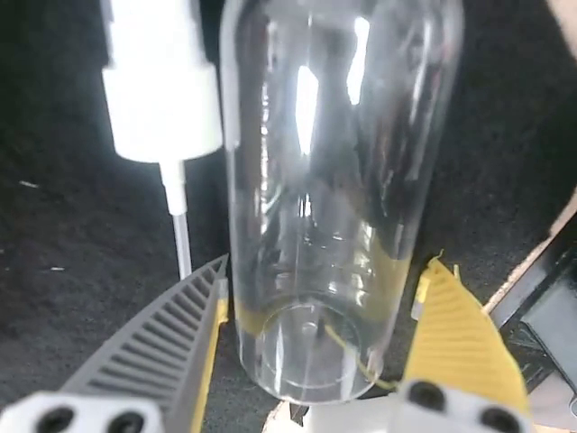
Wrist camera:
1. the depth at the black cloth located at (55, 225)?
(a) 5.2 inches
(b) 9.8 inches
a
2. Next: depth of the spot at pixel (85, 303) minus depth of the spot at pixel (428, 416).
(a) 2.9 inches
(b) 2.0 inches
a
3. Okay, the spot at pixel (186, 351) versus the spot at pixel (488, 117): which one's closer to the camera?
(a) the spot at pixel (488, 117)
(b) the spot at pixel (186, 351)
b
